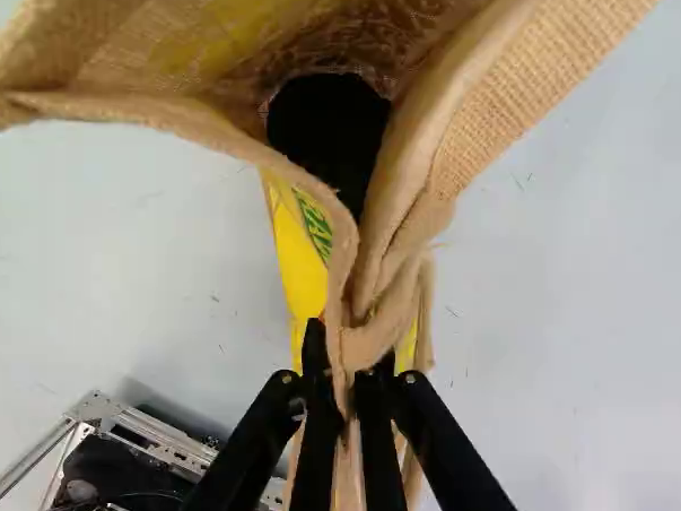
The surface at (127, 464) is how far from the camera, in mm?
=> 424
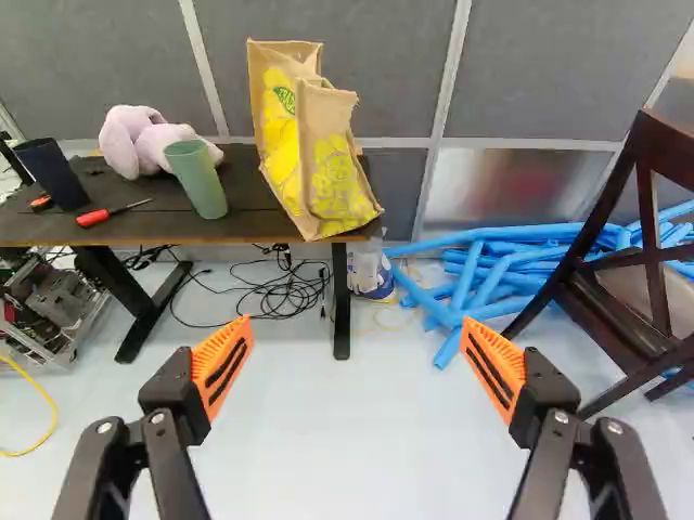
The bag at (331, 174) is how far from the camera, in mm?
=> 481
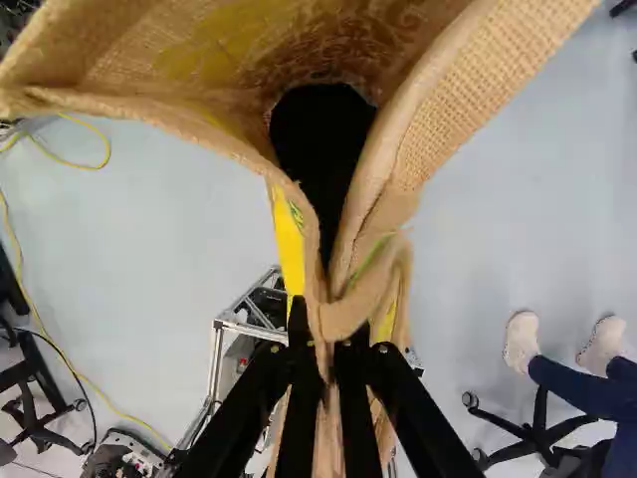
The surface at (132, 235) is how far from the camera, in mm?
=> 1195
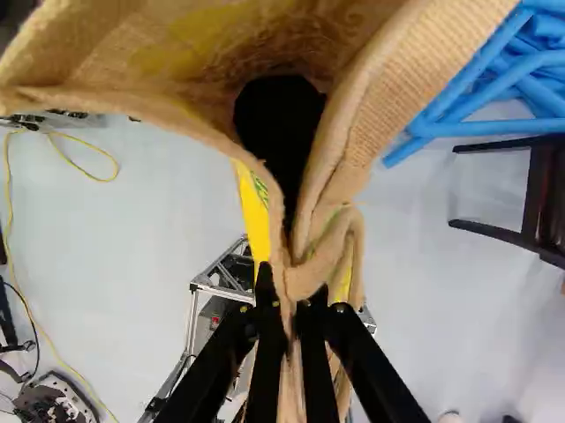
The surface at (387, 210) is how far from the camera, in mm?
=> 1061
